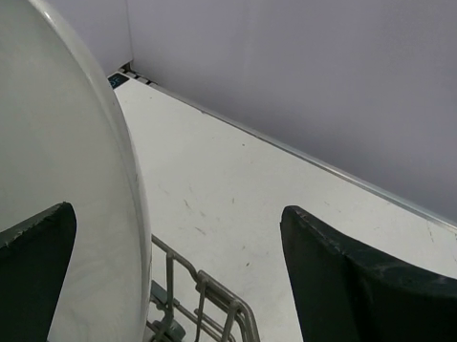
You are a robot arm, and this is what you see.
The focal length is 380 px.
The white plate near x=26, y=128 lies roughly 4 inches from the fingertips.
